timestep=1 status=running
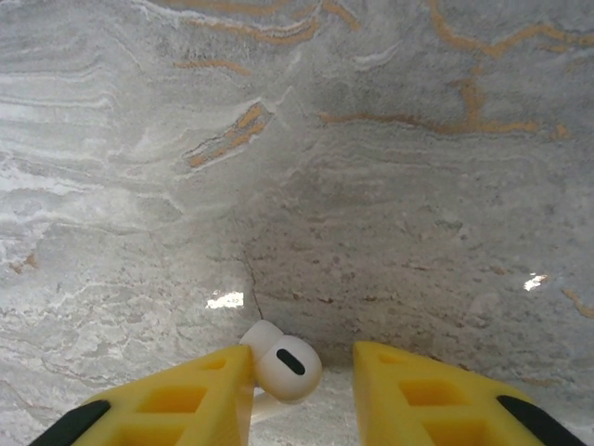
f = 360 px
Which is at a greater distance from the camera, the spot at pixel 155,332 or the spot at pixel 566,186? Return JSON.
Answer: {"answer": "spot at pixel 155,332"}
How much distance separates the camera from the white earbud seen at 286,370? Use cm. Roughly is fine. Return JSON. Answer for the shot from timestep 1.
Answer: {"answer_cm": 9}
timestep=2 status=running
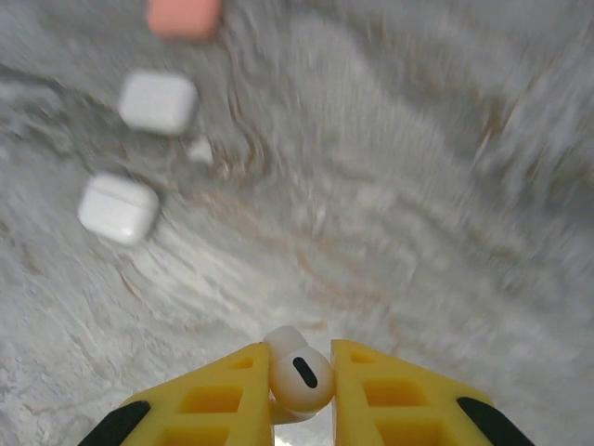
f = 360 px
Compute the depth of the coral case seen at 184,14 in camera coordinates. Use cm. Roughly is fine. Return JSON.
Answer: {"answer_cm": 28}
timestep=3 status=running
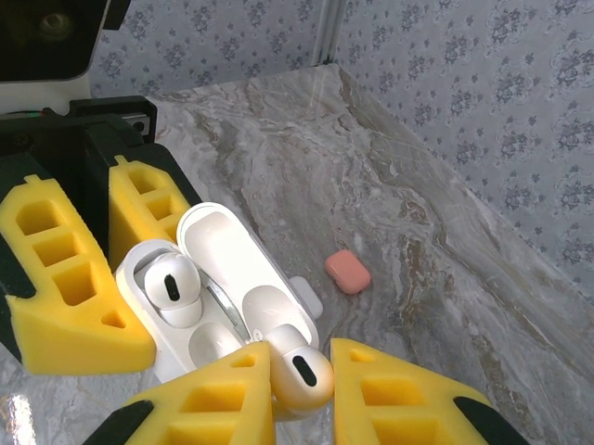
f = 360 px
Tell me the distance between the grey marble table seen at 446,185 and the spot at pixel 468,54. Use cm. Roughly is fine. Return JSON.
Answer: {"answer_cm": 21}
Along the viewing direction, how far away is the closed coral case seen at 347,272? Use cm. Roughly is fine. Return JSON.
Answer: {"answer_cm": 47}
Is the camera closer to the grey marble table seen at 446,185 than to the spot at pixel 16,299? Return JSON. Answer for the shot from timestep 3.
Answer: {"answer": false}
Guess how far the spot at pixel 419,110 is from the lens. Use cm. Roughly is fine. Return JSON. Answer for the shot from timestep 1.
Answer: {"answer_cm": 7}
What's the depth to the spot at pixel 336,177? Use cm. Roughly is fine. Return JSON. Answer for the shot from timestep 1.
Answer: {"answer_cm": 8}
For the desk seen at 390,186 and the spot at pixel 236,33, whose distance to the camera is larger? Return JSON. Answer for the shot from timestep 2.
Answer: {"answer": "spot at pixel 236,33"}
